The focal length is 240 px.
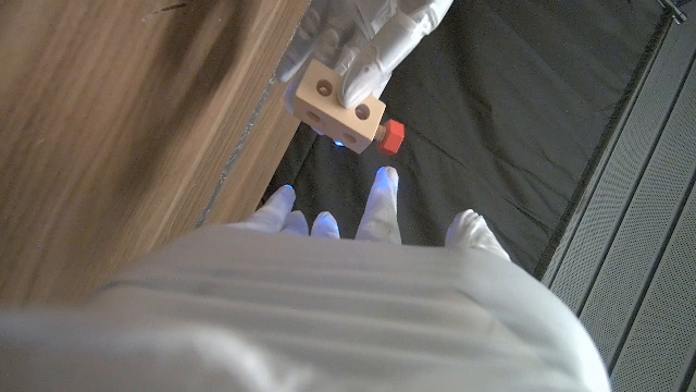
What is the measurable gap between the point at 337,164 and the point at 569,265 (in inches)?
54.72

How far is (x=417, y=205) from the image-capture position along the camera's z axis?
679 mm

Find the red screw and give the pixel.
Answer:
(392, 137)

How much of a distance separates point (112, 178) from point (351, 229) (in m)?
0.507

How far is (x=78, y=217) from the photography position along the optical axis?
0.178 m

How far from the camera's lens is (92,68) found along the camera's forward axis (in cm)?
14.2

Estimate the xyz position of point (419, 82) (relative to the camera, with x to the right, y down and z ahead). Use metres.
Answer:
(0.187, -0.313, 0.672)

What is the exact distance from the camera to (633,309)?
1120mm

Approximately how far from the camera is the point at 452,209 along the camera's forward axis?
2.271 ft

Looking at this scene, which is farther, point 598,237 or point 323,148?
point 598,237

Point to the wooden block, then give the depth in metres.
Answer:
(335,105), 0.183 metres

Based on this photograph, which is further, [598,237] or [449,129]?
[598,237]

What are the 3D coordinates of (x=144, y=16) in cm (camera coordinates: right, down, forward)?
(-13.4, -11.1, 15.6)

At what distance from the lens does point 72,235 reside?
18.0 centimetres

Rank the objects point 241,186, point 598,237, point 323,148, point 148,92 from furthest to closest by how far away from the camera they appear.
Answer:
point 598,237 > point 323,148 > point 241,186 > point 148,92

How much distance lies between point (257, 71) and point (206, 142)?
107 millimetres

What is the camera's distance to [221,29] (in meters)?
0.223

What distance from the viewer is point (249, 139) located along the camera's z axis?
389 millimetres

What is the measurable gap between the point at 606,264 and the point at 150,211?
6.074 feet
